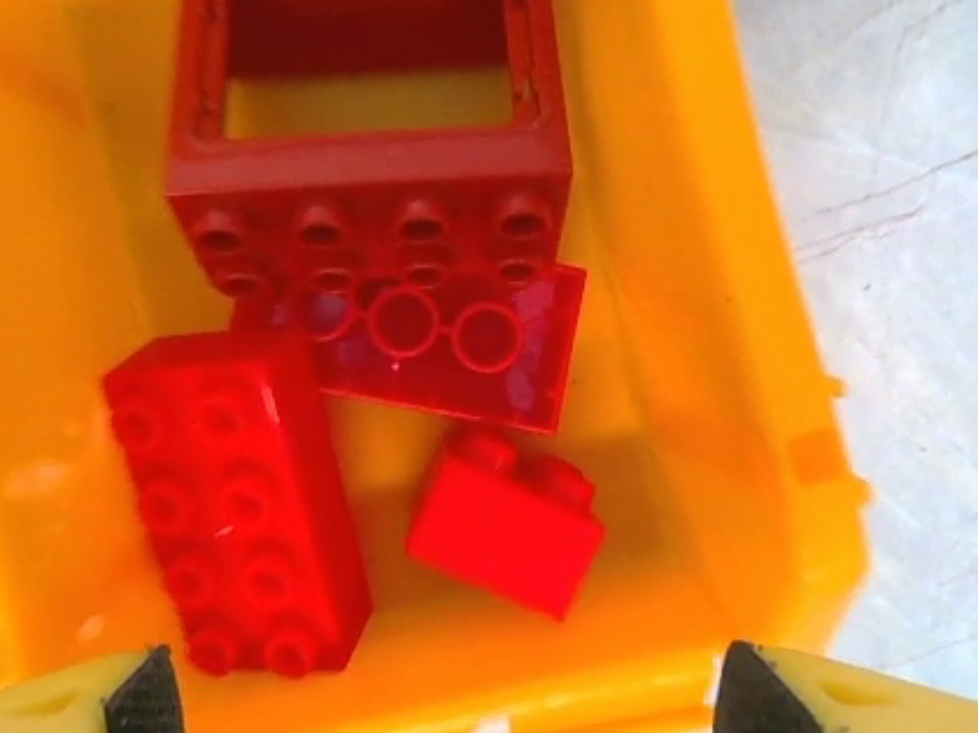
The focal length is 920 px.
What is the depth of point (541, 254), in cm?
15.8
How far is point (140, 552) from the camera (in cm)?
16.3
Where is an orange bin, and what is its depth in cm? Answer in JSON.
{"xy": [723, 257], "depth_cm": 11.9}
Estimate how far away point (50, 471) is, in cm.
13.7
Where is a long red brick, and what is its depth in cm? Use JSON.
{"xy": [238, 503], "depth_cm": 15.8}
